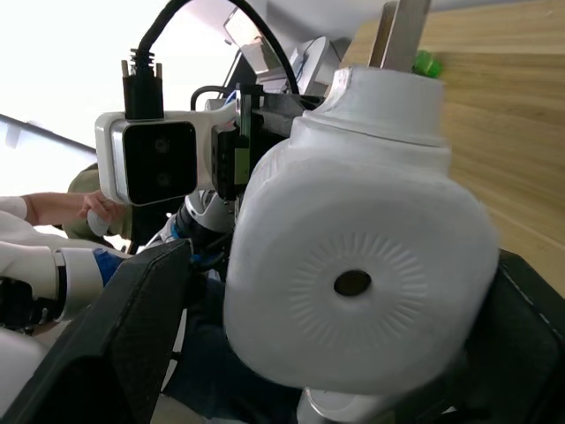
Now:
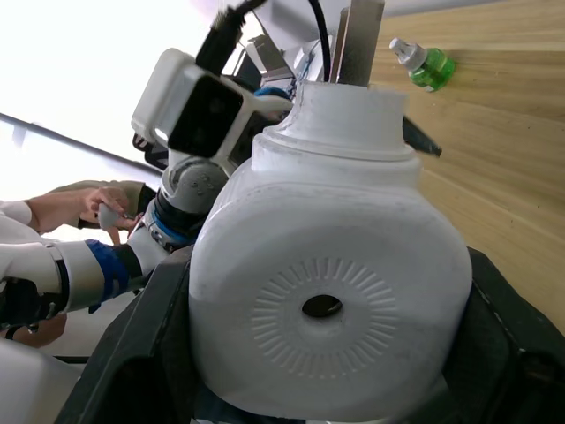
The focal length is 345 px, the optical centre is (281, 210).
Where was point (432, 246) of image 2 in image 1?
moved
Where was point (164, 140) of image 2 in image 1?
moved
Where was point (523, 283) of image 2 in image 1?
hidden
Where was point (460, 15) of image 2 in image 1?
[445, 18]
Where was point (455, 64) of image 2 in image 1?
[440, 65]
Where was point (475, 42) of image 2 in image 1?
[459, 45]
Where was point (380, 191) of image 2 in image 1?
moved
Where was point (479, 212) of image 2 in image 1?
hidden
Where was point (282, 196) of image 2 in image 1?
moved
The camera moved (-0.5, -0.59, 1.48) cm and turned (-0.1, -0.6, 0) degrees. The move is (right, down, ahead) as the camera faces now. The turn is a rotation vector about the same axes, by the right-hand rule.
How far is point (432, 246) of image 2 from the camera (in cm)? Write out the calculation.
Same point in image 1: it moved, so can't triangulate
Estimated depth ~ 6.4 cm
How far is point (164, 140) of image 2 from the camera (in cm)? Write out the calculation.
Same point in image 1: it moved, so can't triangulate
Estimated depth ~ 17.4 cm
